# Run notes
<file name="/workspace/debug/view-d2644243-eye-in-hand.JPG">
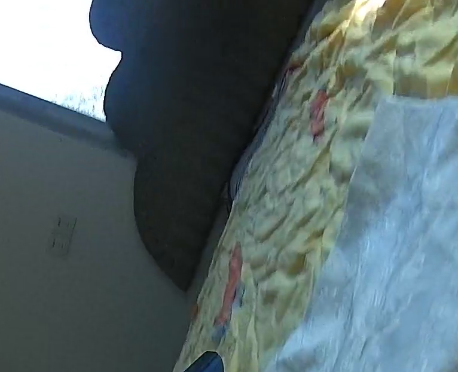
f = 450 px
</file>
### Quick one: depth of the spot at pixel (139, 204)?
That's 1.60 metres.

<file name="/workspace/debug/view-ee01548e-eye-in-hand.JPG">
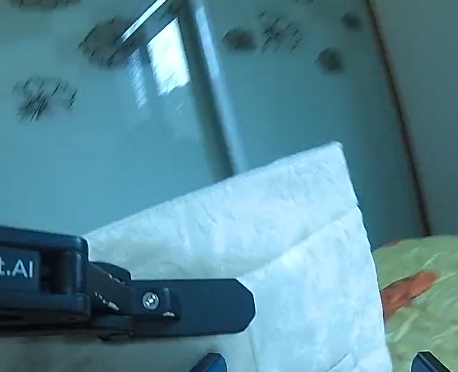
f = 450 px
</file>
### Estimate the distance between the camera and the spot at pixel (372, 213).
Depth: 1.42 metres.

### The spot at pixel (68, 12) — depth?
It's about 0.95 metres away.

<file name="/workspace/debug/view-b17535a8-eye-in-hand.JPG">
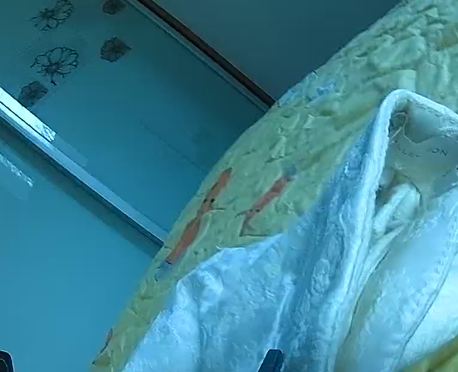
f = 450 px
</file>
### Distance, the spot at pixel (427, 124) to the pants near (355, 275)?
Estimated: 0.05 metres.

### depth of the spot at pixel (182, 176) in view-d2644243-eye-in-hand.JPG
It's roughly 1.59 metres from the lens.

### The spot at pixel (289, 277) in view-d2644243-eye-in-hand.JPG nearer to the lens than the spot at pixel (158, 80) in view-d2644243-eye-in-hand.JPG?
yes

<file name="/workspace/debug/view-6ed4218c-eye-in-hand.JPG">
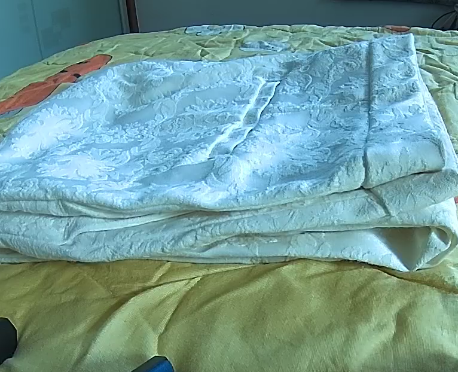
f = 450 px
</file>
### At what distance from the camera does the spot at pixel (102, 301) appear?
The depth is 0.18 metres.

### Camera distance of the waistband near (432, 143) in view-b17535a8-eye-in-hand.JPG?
It's roughly 0.12 metres from the lens.

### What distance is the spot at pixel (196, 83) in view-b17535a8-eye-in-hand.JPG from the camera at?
The depth is 1.66 metres.

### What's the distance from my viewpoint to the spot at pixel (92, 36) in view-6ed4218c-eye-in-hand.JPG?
The spot at pixel (92, 36) in view-6ed4218c-eye-in-hand.JPG sits about 1.41 metres away.

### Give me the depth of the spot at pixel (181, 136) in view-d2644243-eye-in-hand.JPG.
Roughly 1.58 metres.

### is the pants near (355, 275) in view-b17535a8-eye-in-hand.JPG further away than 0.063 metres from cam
yes

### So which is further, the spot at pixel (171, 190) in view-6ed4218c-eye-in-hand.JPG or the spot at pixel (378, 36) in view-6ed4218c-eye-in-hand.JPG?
Probably the spot at pixel (378, 36) in view-6ed4218c-eye-in-hand.JPG.

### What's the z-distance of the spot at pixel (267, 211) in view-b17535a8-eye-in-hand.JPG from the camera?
It's 0.46 metres away.

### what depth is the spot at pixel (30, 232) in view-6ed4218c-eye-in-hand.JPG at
Around 0.19 metres.

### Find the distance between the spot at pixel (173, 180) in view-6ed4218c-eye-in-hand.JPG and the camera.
The camera is 0.21 metres from the spot at pixel (173, 180) in view-6ed4218c-eye-in-hand.JPG.

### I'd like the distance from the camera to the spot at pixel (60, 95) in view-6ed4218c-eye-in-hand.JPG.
It's 0.33 metres away.

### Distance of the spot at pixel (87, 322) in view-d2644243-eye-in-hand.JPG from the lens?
About 1.66 metres from the camera.

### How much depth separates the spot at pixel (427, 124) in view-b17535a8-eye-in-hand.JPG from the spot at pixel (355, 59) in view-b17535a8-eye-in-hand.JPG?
The spot at pixel (355, 59) in view-b17535a8-eye-in-hand.JPG sits 0.48 metres further back.

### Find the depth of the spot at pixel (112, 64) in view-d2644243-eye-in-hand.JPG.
Looks like 1.65 metres.

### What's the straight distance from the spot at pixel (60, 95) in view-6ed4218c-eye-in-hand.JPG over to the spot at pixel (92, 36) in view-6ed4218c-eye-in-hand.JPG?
roughly 1.21 metres

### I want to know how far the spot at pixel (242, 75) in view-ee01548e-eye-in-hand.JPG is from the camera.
It's about 1.18 metres away.

